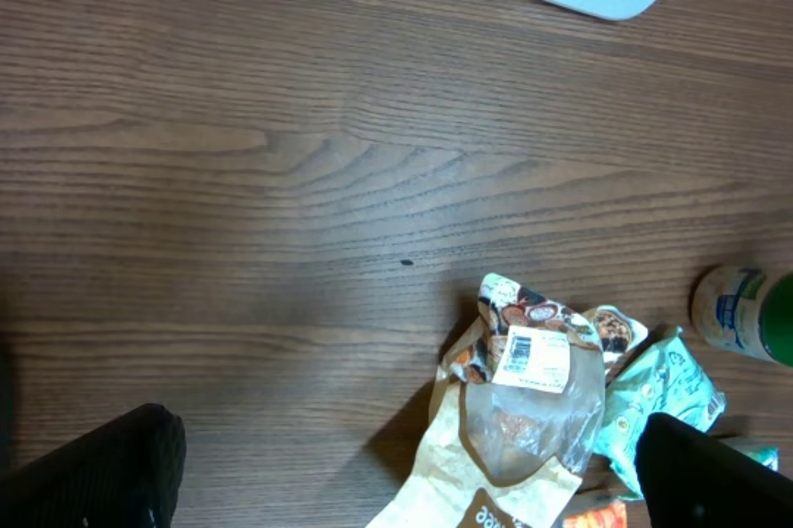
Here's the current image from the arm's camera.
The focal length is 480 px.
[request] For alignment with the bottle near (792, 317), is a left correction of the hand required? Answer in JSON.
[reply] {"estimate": false}
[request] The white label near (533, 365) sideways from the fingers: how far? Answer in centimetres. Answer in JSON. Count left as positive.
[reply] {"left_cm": -7.8}
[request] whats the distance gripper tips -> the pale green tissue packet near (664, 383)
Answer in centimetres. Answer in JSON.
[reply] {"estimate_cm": 32.1}
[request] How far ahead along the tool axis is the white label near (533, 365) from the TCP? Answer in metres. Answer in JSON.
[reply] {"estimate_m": 0.165}
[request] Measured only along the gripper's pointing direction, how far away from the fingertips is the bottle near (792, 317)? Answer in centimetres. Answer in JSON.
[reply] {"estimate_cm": 18.8}
